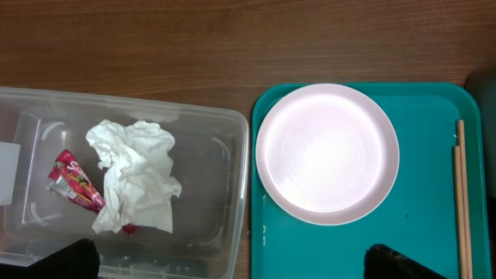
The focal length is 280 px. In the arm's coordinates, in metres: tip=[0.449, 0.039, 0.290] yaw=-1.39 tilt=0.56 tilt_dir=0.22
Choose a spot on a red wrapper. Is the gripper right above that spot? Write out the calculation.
Red wrapper: at (70, 185)
Where the gripper would land: (236, 207)
Error right in the image ≈ -0.211 m
Error up in the image ≈ 0.020 m
Image right, in the arm's axes = (cos(yaw), sin(yaw)) = (cos(-1.39), sin(-1.39)) = (0.180, -0.984)
Image up, in the arm's axes = (-sin(yaw), cos(yaw)) = (0.984, 0.180)
Move = error right × image right + error up × image up = -0.211 × (0.180, -0.984) + 0.020 × (0.984, 0.180) = (-0.018, 0.211) m
Target = tip + move = (0.449, 0.039) + (-0.018, 0.211) = (0.431, 0.250) m
Length of the move = √((-0.018)² + 0.211²) = 0.212 m
Lined up (within 0.02 m)? 0.212 ≥ 0.02, so no
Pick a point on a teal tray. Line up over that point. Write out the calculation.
Teal tray: at (307, 262)
Where the gripper would land: (236, 207)
Error right in the image ≈ 0.094 m
Error up in the image ≈ -0.079 m
Image right, in the arm's axes = (cos(yaw), sin(yaw)) = (cos(-1.39), sin(-1.39)) = (0.180, -0.984)
Image up, in the arm's axes = (-sin(yaw), cos(yaw)) = (0.984, 0.180)
Move = error right × image right + error up × image up = 0.094 × (0.180, -0.984) + (-0.079) × (0.984, 0.180) = (-0.061, -0.107) m
Target = tip + move = (0.449, 0.039) + (-0.061, -0.107) = (0.388, -0.068) m
Length of the move = √((-0.061)² + (-0.107)²) = 0.123 m
Lined up before the move (within 0.02 m)? 0.123 ≥ 0.02, so no
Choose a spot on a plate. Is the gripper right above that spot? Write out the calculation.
Plate: at (328, 153)
Where the gripper would land: (236, 207)
Error right in the image ≈ 0.126 m
Error up in the image ≈ 0.066 m
Image right, in the arm's axes = (cos(yaw), sin(yaw)) = (cos(-1.39), sin(-1.39)) = (0.180, -0.984)
Image up, in the arm's axes = (-sin(yaw), cos(yaw)) = (0.984, 0.180)
Move = error right × image right + error up × image up = 0.126 × (0.180, -0.984) + 0.066 × (0.984, 0.180) = (0.088, -0.112) m
Target = tip + move = (0.449, 0.039) + (0.088, -0.112) = (0.537, -0.073) m
Length of the move = √(0.088² + (-0.112)²) = 0.142 m
Lined up (within 0.02 m)? 0.142 ≥ 0.02, so no
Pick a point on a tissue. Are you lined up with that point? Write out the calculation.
Tissue: at (131, 146)
Where the gripper would land: (236, 207)
Error right in the image ≈ -0.132 m
Error up in the image ≈ 0.070 m
Image right, in the arm's axes = (cos(yaw), sin(yaw)) = (cos(-1.39), sin(-1.39)) = (0.180, -0.984)
Image up, in the arm's axes = (-sin(yaw), cos(yaw)) = (0.984, 0.180)
Move = error right × image right + error up × image up = -0.132 × (0.180, -0.984) + 0.070 × (0.984, 0.180) = (0.045, 0.142) m
Target = tip + move = (0.449, 0.039) + (0.045, 0.142) = (0.494, 0.181) m
Length of the move = √(0.045² + 0.142²) = 0.149 m
Lined up (within 0.02 m)? 0.149 ≥ 0.02, so no
